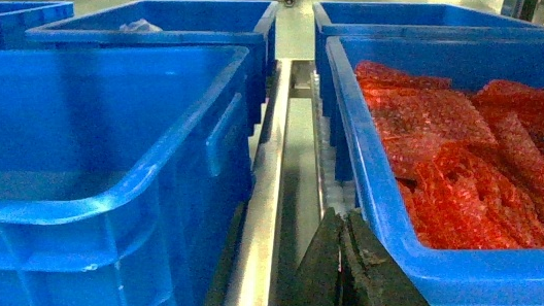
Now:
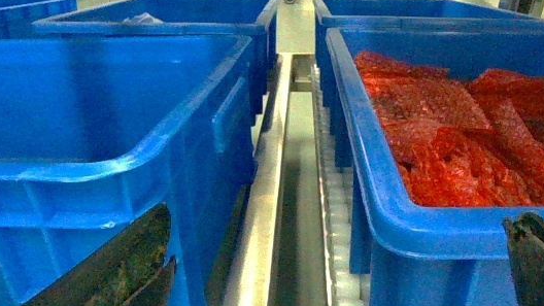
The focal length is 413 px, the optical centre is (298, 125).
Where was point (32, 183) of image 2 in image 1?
[5, 225]
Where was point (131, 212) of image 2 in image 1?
[116, 253]
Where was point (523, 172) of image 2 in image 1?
[531, 190]
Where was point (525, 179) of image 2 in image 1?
[533, 198]
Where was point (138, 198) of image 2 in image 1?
[124, 235]
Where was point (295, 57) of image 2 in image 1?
[294, 63]
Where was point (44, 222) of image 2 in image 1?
[21, 264]
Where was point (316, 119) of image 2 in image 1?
[316, 128]
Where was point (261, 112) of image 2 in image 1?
[259, 122]
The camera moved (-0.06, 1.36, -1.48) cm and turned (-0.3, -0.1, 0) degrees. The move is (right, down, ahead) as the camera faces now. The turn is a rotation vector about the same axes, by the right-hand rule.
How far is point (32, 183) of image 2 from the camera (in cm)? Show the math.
In image 1: (5, 225)
Lens distortion: small
Without the rotation = (5, 225) rotated by (0.3, 0.1, 0) degrees = (6, 223)
Disparity in y = 223 - 183 = 40 px
Pixels from centre = 223 - 125 = 98 px
Depth = (focal length × move down - pixels from centre × move ahead) / disparity = (413 × 1.36 - 98 × (-1.48)) / 40 = (561.68 - (-145.04)) / 40 = 706.72 / 40 = 17.7 cm
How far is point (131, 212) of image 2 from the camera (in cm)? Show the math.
In image 1: (116, 253)
Lens distortion: small
Without the rotation = (116, 253) rotated by (0.3, 0.1, 0) degrees = (117, 251)
Disparity in y = 251 - 212 = 39 px
Pixels from centre = 251 - 125 = 126 px
Depth = (focal length × move down - pixels from centre × move ahead) / disparity = (413 × 1.36 - 126 × (-1.48)) / 39 = (561.68 - (-186.48)) / 39 = 748.16 / 39 = 19.2 cm
